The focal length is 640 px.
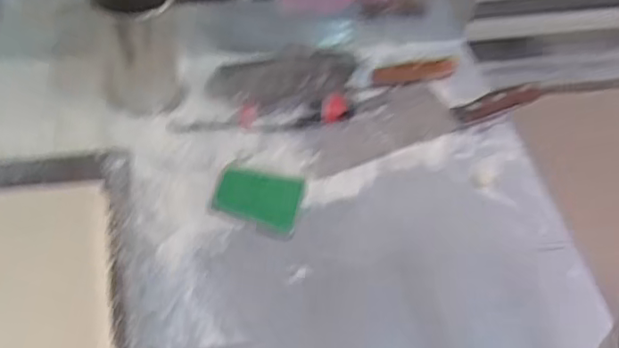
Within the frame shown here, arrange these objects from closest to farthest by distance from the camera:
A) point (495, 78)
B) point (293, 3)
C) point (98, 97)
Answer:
1. point (98, 97)
2. point (293, 3)
3. point (495, 78)

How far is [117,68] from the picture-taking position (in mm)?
730

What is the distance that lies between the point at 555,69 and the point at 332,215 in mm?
2015

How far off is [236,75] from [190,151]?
14.6 cm

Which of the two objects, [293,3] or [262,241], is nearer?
[262,241]

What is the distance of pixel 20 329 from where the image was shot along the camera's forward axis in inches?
20.96

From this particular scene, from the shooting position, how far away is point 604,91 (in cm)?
240.8

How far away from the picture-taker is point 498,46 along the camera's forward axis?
225.3 centimetres

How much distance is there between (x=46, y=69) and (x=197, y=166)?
22.0cm

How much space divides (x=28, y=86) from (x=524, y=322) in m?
0.609

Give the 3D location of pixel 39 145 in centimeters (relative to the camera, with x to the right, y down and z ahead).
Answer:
(-30.0, -3.2, 69.3)

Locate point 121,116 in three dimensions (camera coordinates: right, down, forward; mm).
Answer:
(-224, -69, 754)

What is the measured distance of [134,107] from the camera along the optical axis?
2.536ft

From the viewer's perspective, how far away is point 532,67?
2403 mm

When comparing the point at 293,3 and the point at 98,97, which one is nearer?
the point at 98,97

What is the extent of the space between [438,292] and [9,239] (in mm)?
425

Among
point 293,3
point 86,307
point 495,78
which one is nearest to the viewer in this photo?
point 86,307

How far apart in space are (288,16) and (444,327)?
17.93 inches

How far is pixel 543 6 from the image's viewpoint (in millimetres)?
2198

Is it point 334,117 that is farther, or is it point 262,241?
point 334,117

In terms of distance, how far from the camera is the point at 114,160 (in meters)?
0.671

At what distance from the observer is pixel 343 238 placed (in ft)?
2.289

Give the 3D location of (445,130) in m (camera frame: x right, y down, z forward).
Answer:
(0.171, -0.055, 0.830)
